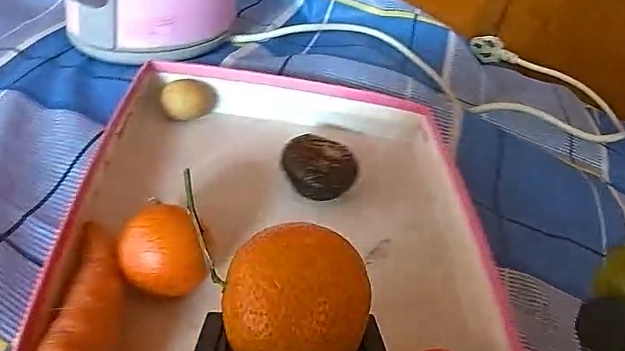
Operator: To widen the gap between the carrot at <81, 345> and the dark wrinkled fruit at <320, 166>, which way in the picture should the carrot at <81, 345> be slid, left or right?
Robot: Left
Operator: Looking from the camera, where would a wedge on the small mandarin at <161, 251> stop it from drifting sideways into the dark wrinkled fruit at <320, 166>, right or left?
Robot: Right
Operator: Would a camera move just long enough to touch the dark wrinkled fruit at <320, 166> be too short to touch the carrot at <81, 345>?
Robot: No
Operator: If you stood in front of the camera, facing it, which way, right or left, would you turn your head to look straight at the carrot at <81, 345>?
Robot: Right
